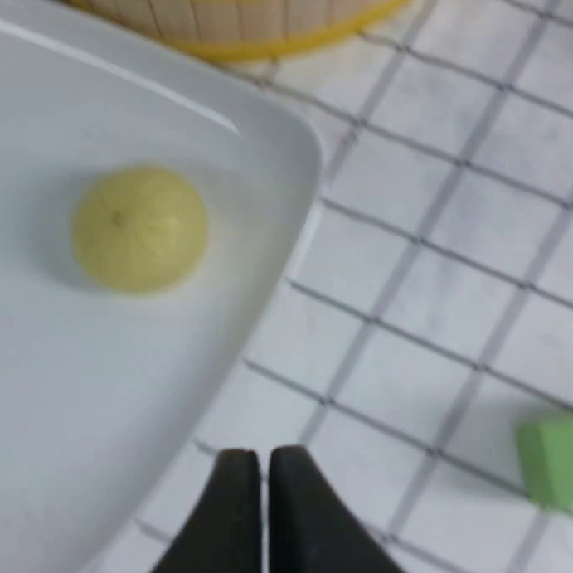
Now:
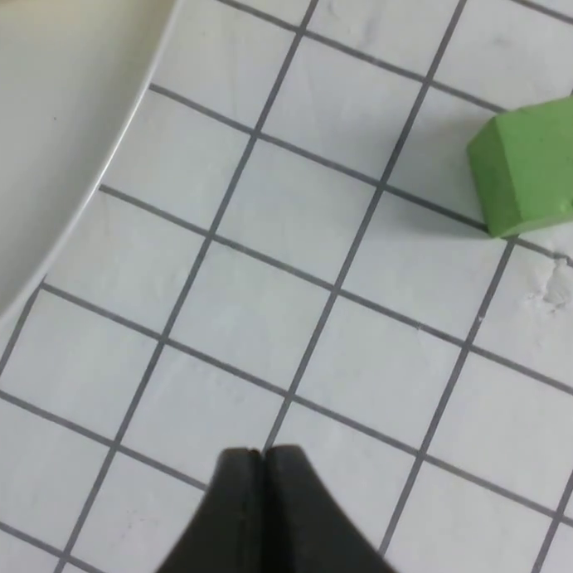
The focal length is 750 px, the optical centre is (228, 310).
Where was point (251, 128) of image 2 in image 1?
[323, 398]
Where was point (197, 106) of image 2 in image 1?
[279, 381]
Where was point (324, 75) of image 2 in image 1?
[389, 357]
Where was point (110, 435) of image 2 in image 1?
out of view
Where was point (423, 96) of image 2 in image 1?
[479, 381]
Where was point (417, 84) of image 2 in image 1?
[470, 369]
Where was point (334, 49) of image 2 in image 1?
[399, 336]
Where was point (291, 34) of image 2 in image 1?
[362, 321]
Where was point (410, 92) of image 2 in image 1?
[467, 379]
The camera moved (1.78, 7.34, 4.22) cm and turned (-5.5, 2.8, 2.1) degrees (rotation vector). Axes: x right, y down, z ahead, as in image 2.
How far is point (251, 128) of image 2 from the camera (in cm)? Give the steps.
Same point in image 1: (323, 398)
Lens distortion: small
Without the rotation = (323, 398) rotated by (5.5, -2.8, -2.1) degrees = (287, 323)
Shift in y = 323 - 128 = 195 px
Pixels from centre = 323 - 310 = 13 px
Depth = (focal length * move down - pixels from centre * move ahead) / shift = (750 * 7.34 - 13 * 4.22) / 195 = (5505 - 54.86) / 195 = 5450.14 / 195 = 27.9 cm
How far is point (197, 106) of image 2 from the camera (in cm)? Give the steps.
Same point in image 1: (279, 381)
Lens distortion: small
Without the rotation = (279, 381) rotated by (5.5, -2.8, -2.1) degrees = (243, 307)
Shift in y = 307 - 106 = 201 px
Pixels from centre = 307 - 310 = -3 px
Depth = (focal length * move down - pixels from centre * move ahead) / shift = (750 * 7.34 - (-3) * 4.22) / 201 = (5505 - (-12.66)) / 201 = 5517.66 / 201 = 27.5 cm
